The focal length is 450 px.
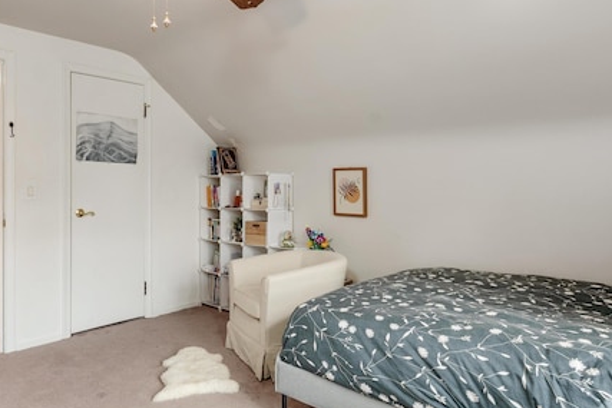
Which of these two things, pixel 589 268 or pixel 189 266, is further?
pixel 189 266

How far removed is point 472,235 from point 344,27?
161 centimetres

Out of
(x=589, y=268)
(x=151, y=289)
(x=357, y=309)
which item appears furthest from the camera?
(x=151, y=289)

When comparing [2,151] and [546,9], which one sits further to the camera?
[2,151]

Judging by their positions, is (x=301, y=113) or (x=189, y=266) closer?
(x=301, y=113)

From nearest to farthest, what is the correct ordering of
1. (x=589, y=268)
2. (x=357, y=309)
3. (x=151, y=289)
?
(x=357, y=309) < (x=589, y=268) < (x=151, y=289)

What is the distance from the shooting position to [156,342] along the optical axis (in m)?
3.37

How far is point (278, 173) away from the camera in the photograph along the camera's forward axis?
391 cm

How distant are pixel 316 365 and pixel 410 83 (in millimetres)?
1829

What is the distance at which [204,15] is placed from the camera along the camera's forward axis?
2837mm

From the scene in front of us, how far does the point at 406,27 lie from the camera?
250 cm

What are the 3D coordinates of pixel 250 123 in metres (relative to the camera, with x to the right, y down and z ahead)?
(-0.50, -0.72, 3.99)

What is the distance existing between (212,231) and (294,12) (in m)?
2.47

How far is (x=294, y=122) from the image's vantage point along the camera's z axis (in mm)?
3704

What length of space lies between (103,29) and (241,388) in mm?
2652

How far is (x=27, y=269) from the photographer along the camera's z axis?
328 cm

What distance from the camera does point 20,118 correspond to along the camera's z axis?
3233mm

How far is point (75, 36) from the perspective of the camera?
11.1 ft

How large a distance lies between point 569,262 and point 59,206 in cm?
360

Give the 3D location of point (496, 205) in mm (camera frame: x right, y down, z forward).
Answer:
(1249, 10, 2974)

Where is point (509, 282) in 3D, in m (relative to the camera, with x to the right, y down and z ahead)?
(1.17, 0.46, 2.61)

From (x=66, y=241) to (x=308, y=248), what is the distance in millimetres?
1950

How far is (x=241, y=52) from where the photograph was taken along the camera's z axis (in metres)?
3.21
